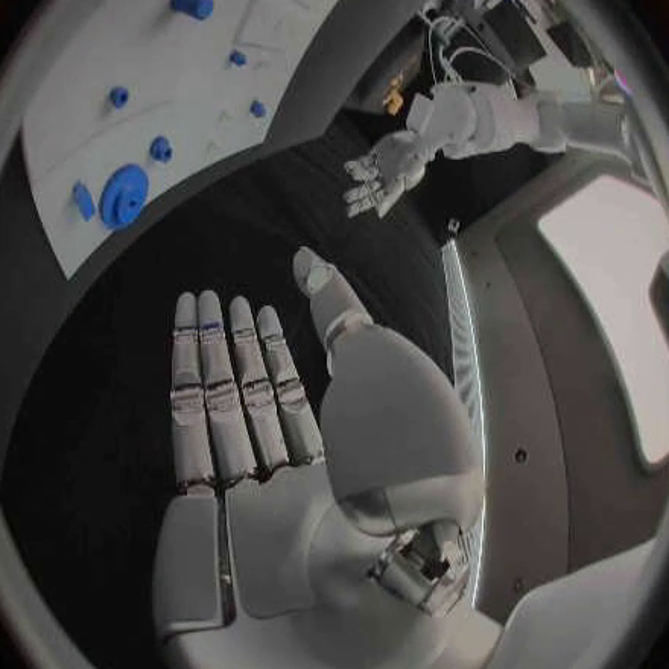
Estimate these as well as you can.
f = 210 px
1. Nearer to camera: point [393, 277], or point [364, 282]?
point [364, 282]
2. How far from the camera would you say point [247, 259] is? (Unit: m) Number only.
0.695
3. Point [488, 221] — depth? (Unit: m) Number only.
1.983
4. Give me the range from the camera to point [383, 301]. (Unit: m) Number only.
1.175
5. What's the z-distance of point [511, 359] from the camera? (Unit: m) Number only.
1.204
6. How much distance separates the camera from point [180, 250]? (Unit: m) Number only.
0.537
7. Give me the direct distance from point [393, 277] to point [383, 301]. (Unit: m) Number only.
0.251
